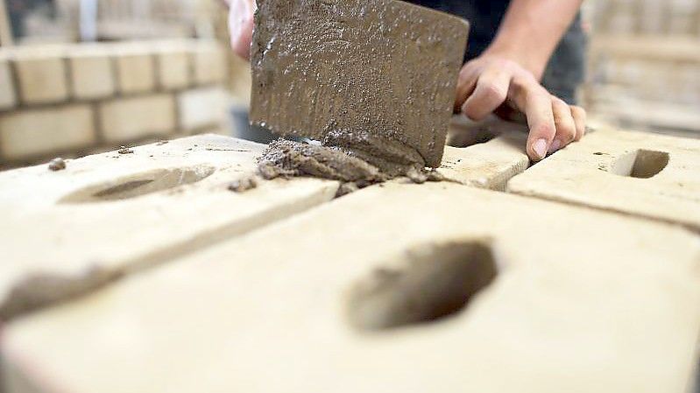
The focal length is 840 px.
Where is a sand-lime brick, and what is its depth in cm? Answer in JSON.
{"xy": [137, 117], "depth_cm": 235.7}
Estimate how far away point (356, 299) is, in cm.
80.9
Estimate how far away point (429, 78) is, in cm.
105.2
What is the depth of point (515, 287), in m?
0.809
